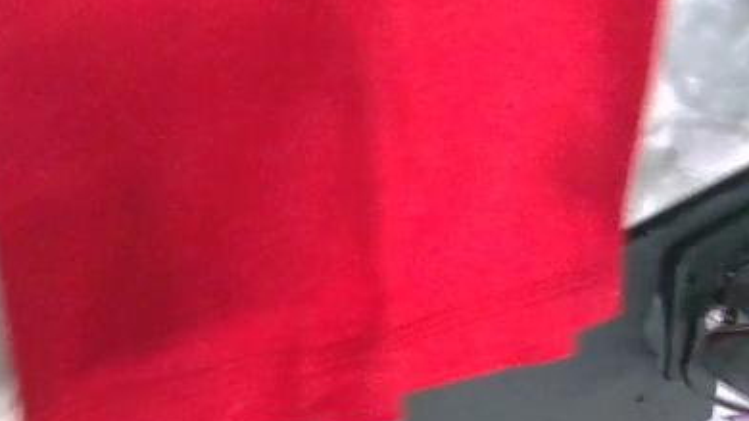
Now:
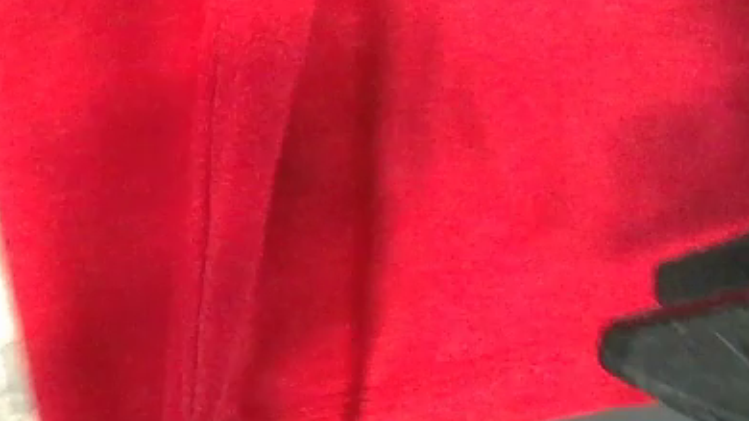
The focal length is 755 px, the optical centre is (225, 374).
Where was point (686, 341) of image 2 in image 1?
moved
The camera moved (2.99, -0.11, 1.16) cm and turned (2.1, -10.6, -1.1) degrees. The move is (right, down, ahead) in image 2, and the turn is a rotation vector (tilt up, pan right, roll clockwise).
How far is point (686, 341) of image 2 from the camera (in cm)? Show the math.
Same point in image 1: it moved, so can't triangulate
Depth ≈ 16.4 cm
